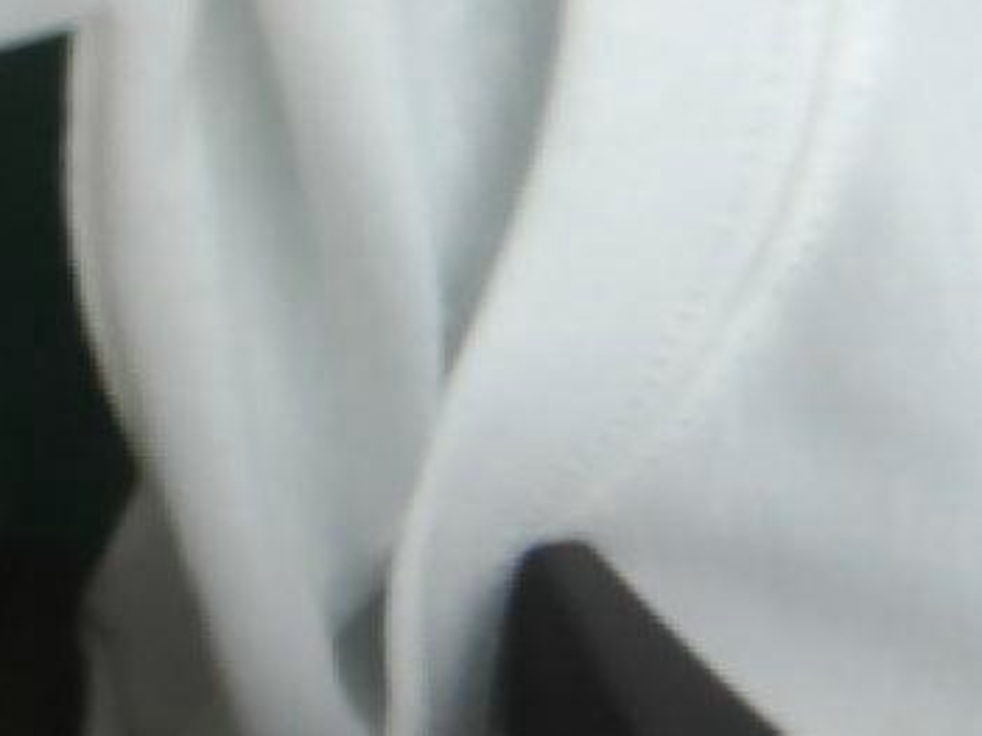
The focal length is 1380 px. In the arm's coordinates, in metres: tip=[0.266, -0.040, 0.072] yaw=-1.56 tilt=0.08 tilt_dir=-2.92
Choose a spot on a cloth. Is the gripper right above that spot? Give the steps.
Cloth: at (633, 135)
Spot straight below the gripper: (308, 641)
Offset right in the picture ≈ 0.023 m
Offset up in the picture ≈ 0.049 m
Picture right, in the arm's axes = (cos(yaw), sin(yaw)) = (cos(-1.56), sin(-1.56)) = (0.011, -1.000)
Picture up, in the arm's axes = (-sin(yaw), cos(yaw)) = (1.000, 0.011)
Move = offset right × picture right + offset up × picture up = 0.023 × (0.011, -1.000) + 0.049 × (1.000, 0.011) = (0.049, -0.022) m
New position = tip + move = (0.266, -0.040) + (0.049, -0.022) = (0.315, -0.062) m
Distance to move = √(0.049² + (-0.022)²) = 0.054 m
Lined up (within 0.02 m)? 0.054 ≥ 0.02, so no
